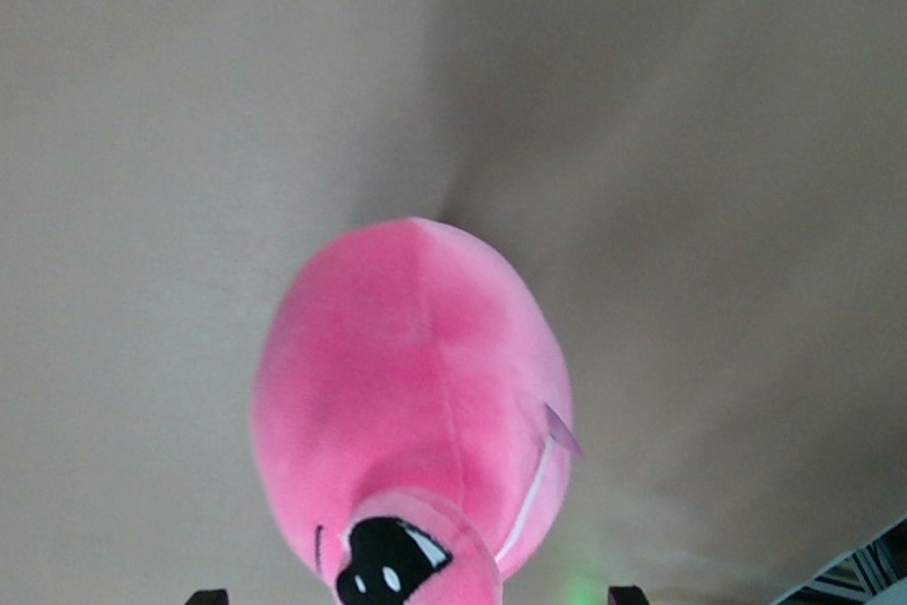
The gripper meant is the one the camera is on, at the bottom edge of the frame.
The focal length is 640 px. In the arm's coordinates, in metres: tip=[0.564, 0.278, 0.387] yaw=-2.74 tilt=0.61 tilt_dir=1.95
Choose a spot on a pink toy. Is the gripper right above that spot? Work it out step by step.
Pink toy: at (412, 399)
Spot straight below the gripper: (431, 365)
Error right in the picture ~ -0.008 m
Error up in the picture ~ -0.008 m
Picture right, in the arm's axes = (cos(yaw), sin(yaw)) = (cos(-2.74), sin(-2.74)) = (-0.920, -0.391)
Picture up, in the arm's axes = (-sin(yaw), cos(yaw)) = (0.391, -0.920)
Move = error right * picture right + error up * picture up = -0.008 * (-0.920, -0.391) + (-0.008) * (0.391, -0.920) = (0.004, 0.010) m
Goal = tip + move = (0.564, 0.278) + (0.004, 0.010) = (0.568, 0.288) m
Length of the move = sqrt(0.004**2 + 0.010**2) = 0.011 m
Lined up (within 0.02 m)? 0.011 < 0.02, so yes
